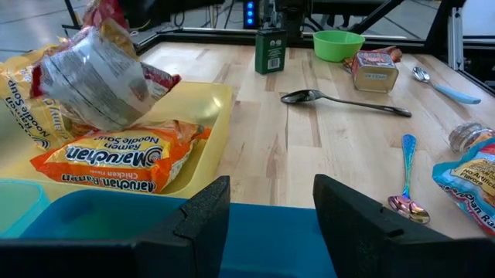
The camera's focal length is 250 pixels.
How far is the blue-handled spoon at (401, 203) from where the fingertips are?
[A] 0.193 metres
[B] 0.300 metres
[C] 0.124 metres
[D] 0.080 metres
=> A
closest to fingertips? the ramen packet at (131, 159) / the iridescent spoon handle at (407, 138)
[A] the iridescent spoon handle
[B] the ramen packet
=> B
What's the approach distance from the fingertips to the spice jar at (469, 133)?
[A] 0.598 metres
[B] 0.273 metres
[C] 0.184 metres
[D] 0.404 metres
=> C
How far must I translate sideways so my jaws align with the spice jar at (469, 133)?
[A] 0.251 metres to the right
[B] 0.251 metres to the left
=> A
